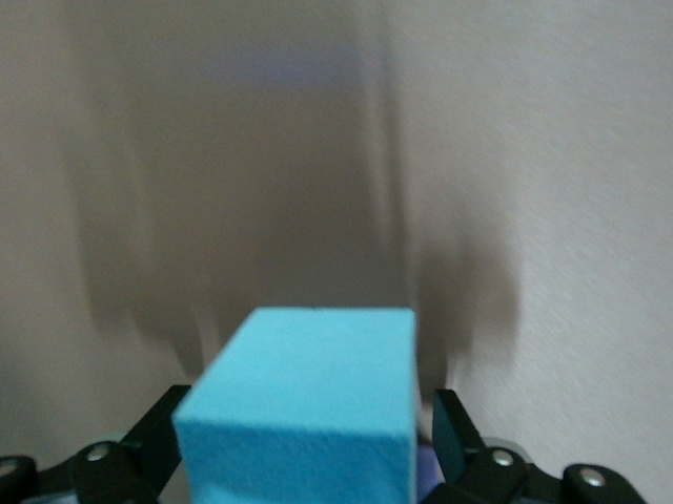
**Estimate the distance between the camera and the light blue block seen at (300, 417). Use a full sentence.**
Along the camera's viewing axis, the light blue block seen at (300, 417) is 92 millimeters out.

